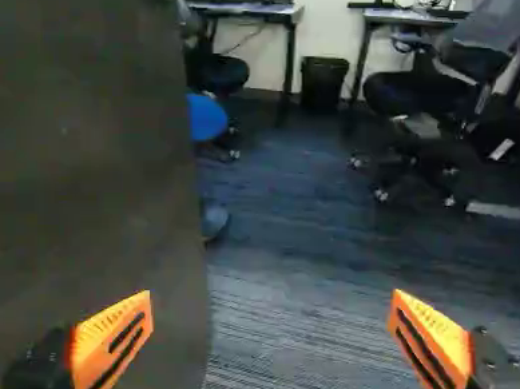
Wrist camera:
[INFO] width of the bin: 1.0 ft
[INFO] the bin z distance from camera: 8.2 ft
